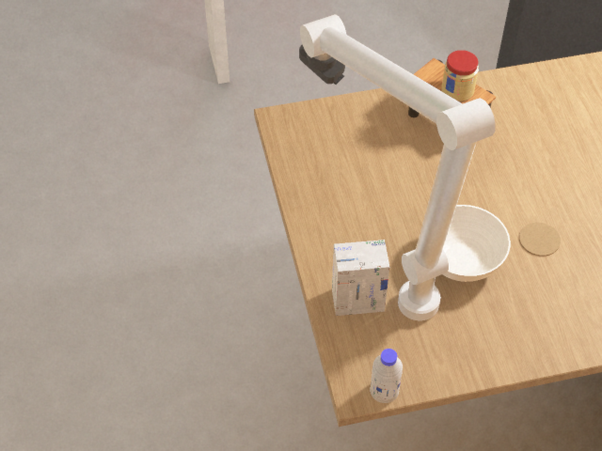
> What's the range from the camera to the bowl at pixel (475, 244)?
2.27m
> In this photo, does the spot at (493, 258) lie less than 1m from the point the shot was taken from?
No
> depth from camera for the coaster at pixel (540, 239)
2.28m
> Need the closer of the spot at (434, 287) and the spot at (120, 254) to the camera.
The spot at (434, 287)
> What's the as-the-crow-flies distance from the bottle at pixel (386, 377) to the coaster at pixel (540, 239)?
0.53m
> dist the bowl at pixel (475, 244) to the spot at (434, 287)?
0.17m
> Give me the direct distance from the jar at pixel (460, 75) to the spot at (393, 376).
0.71m
